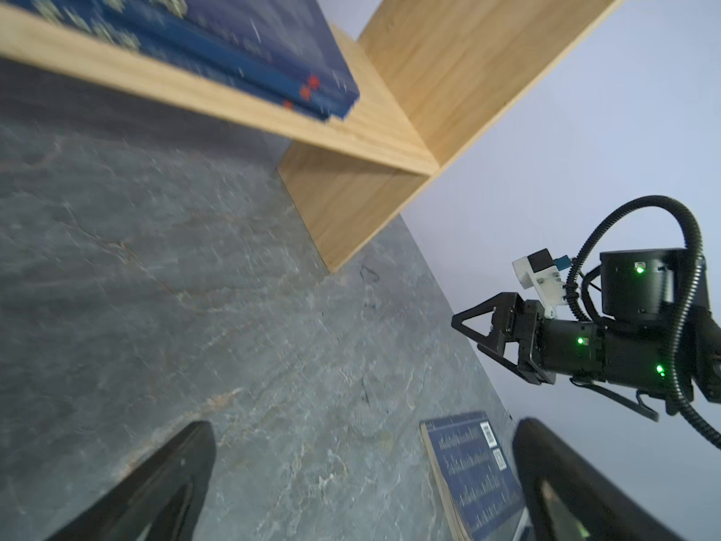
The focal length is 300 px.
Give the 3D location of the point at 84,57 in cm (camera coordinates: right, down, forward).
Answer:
(-9.6, -6.9, 10.3)

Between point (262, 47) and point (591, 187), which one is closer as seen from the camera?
point (262, 47)

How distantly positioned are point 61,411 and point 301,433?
0.187 m

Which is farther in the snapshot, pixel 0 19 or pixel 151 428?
pixel 151 428

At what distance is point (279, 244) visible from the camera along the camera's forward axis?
420 mm

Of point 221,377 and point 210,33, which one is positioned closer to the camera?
point 210,33

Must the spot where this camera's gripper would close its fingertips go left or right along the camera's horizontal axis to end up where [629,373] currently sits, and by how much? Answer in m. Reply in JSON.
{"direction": "right", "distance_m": 0.249}

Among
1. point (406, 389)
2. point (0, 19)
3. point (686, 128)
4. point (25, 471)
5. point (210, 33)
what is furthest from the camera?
point (686, 128)

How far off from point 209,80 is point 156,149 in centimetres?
29.9

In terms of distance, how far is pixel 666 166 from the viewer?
1.695 feet

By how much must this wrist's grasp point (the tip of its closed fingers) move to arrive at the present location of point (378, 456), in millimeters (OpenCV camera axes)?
(23, 151, 257)

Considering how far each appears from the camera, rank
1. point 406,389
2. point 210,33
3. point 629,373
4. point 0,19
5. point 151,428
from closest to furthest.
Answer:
point 0,19, point 210,33, point 151,428, point 629,373, point 406,389

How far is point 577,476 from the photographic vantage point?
0.070 metres

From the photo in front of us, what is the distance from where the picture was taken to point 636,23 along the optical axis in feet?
1.716

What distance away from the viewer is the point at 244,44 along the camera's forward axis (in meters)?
0.130

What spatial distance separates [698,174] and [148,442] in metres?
0.803

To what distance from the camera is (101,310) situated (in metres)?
0.246

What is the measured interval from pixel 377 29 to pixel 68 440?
0.463 m

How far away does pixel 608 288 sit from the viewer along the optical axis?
29.1cm

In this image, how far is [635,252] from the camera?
27.4cm

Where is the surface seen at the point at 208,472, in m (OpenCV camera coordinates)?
(-0.047, 0.058, 0.094)

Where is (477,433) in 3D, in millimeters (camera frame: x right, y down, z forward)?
(190, 246, 498)

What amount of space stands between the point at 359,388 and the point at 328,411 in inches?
2.29

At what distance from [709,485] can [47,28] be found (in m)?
0.897

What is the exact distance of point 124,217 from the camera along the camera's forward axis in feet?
0.972

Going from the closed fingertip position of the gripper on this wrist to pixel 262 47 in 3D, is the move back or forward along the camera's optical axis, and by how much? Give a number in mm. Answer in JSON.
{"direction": "forward", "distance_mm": 41}

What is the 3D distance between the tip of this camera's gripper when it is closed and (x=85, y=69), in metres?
0.151
